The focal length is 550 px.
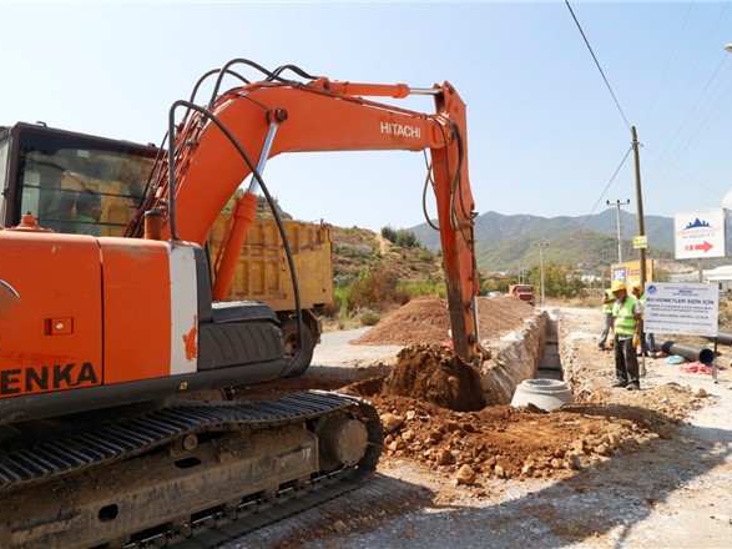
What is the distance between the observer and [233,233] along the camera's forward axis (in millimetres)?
4259

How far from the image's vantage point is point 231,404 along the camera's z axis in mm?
3853

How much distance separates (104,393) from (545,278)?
55244mm

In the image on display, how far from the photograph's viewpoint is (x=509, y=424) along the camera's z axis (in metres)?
5.95

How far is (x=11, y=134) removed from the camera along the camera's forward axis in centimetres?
407

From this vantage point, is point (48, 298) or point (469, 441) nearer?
point (48, 298)

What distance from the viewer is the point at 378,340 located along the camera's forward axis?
1581 centimetres

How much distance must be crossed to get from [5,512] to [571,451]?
4.45 m

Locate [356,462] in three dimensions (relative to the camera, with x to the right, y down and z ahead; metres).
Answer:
(-0.08, 1.48, 4.35)

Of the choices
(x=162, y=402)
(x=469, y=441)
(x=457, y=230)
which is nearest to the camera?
(x=162, y=402)

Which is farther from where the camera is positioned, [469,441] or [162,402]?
[469,441]

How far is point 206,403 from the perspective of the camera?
378 cm

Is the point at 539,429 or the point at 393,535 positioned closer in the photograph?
the point at 393,535

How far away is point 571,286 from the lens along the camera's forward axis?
2114 inches

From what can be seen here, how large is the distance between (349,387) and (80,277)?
540cm

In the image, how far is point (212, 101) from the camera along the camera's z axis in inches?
171

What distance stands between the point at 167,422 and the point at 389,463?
238cm

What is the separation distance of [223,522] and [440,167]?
497cm

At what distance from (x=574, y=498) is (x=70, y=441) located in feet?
11.6

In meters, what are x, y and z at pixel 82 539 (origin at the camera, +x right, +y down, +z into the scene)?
(-1.45, 1.36, 2.80)

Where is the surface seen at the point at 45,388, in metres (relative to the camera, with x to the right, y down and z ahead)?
(-1.50, 0.53, 2.55)

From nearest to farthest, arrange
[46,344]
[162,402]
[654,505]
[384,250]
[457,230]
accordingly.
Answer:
[46,344]
[162,402]
[654,505]
[457,230]
[384,250]

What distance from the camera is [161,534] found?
317 cm
